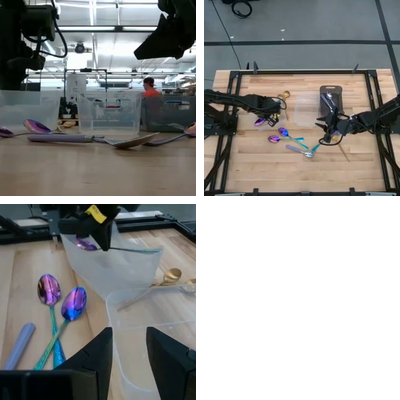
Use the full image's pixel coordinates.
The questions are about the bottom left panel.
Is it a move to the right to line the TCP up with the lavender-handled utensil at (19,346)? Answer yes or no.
no

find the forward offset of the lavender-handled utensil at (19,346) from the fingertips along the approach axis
I'd say 125 millimetres.

